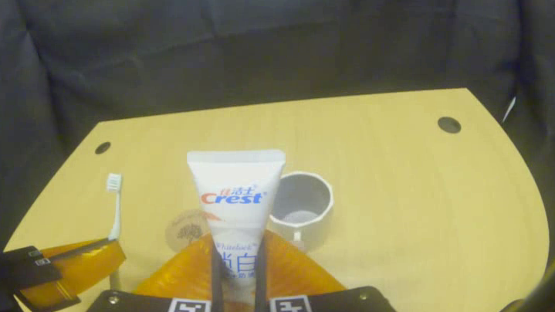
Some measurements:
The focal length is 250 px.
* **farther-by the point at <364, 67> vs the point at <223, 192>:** 472 mm.
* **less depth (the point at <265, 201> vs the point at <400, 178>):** The point at <265, 201>.
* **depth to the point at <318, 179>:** 285 mm.
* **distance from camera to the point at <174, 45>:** 584 mm.
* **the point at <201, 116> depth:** 618 mm.
